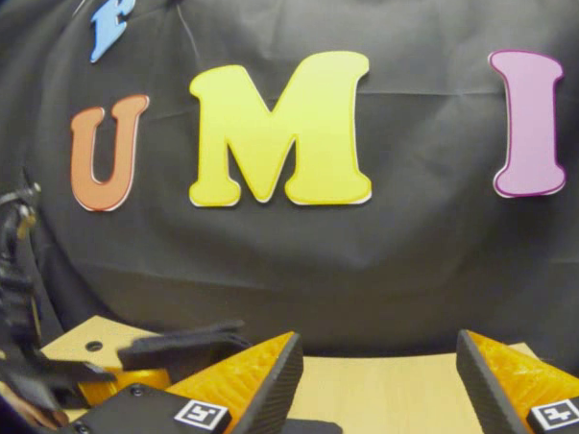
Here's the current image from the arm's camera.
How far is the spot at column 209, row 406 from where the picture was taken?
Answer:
8 cm.
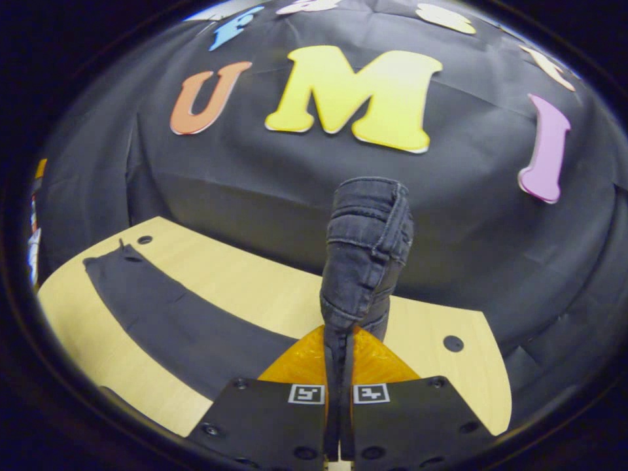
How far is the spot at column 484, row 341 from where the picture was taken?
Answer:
26 cm.
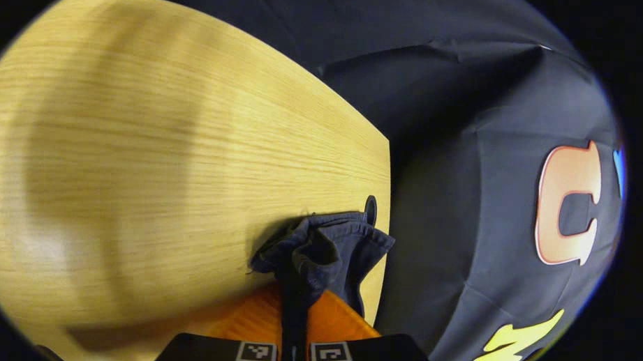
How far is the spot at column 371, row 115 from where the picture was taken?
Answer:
48 cm.
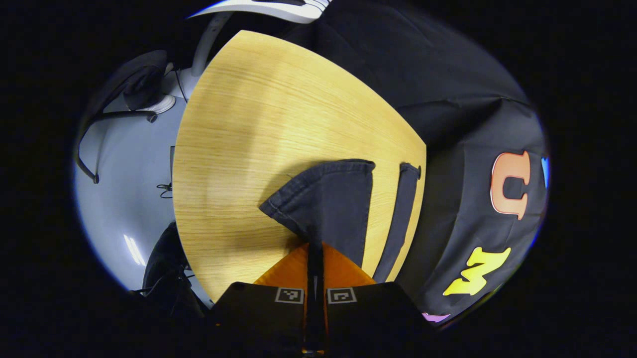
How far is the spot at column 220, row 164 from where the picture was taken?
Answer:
11 cm.
